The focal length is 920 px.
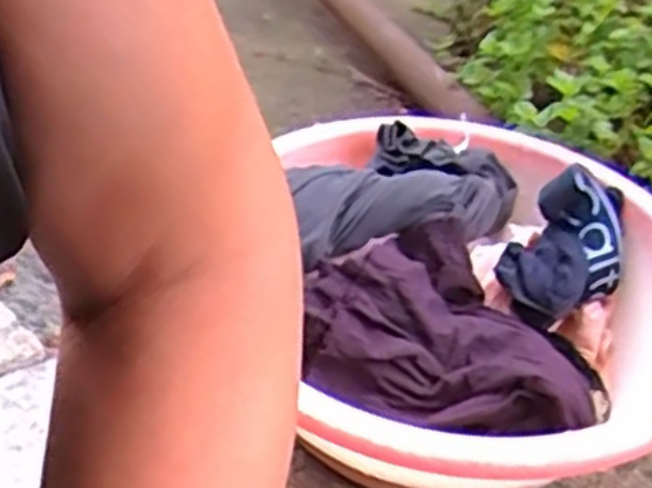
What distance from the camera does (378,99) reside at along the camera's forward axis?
1.11 m

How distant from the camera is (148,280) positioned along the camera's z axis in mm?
259

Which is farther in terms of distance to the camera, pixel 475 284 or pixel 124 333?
pixel 475 284

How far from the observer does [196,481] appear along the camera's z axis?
25.2cm

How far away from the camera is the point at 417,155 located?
0.71m

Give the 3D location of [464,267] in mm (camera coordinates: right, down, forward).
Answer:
(96, 17, 634)

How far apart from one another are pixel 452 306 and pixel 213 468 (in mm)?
377

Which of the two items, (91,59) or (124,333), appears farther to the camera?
(124,333)

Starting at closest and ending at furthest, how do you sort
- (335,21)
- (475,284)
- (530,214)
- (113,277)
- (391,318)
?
(113,277) < (391,318) < (475,284) < (530,214) < (335,21)

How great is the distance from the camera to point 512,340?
1.929 feet

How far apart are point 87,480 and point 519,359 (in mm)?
358

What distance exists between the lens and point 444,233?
0.64 m

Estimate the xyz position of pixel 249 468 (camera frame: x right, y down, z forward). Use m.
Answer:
(-0.022, 0.063, 0.260)

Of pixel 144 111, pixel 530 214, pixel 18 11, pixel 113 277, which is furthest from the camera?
pixel 530 214

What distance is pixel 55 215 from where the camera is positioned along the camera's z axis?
0.24 metres

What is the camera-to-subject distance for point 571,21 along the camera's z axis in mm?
942

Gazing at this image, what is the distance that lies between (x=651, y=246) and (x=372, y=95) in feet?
1.70

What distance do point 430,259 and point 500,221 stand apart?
0.12 metres

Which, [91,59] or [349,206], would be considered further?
[349,206]

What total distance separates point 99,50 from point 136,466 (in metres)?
0.12

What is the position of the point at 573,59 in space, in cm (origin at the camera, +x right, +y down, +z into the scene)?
(24.1, -18.0, 89.4)

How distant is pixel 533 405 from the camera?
54.7 centimetres

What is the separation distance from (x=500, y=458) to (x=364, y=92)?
726 millimetres
